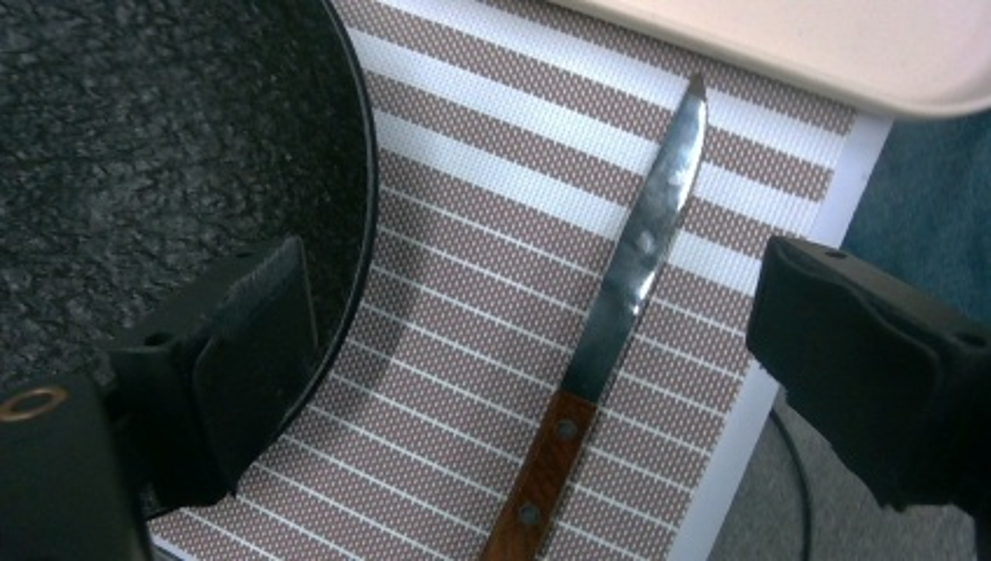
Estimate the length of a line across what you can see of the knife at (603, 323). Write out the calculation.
Actual size ≈ 1.4 cm
Edge pixels: (587, 316), (630, 335)
Size in pixels = sqrt((630 - 587)^2 + (335 - 316)^2) = 47 px
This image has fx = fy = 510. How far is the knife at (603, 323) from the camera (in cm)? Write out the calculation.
Distance = focal length * actual size / size in pixels = 510 * 1.4 / 47 = 15.2 cm
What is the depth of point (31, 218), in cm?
16.5
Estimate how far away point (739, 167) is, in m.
0.158
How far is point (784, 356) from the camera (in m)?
0.088
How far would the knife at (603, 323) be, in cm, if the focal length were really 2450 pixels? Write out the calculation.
Distance = focal length * actual size / size in pixels = 2450 * 1.4 / 47 = 73.0 cm
